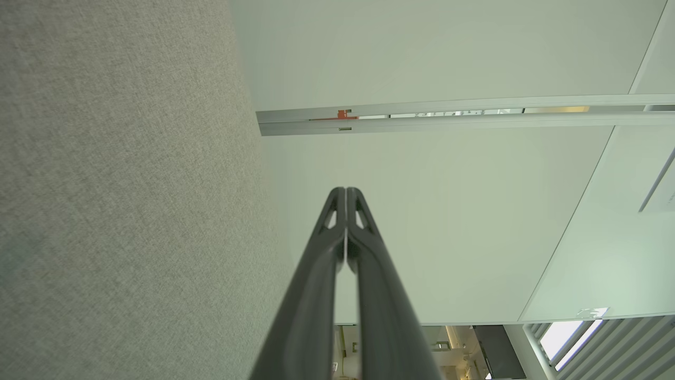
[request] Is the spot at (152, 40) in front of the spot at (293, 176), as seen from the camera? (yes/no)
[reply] Yes
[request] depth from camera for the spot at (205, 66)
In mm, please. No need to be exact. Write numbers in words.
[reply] Two hundred forty-six millimetres
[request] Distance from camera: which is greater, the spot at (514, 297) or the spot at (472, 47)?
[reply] The spot at (514, 297)
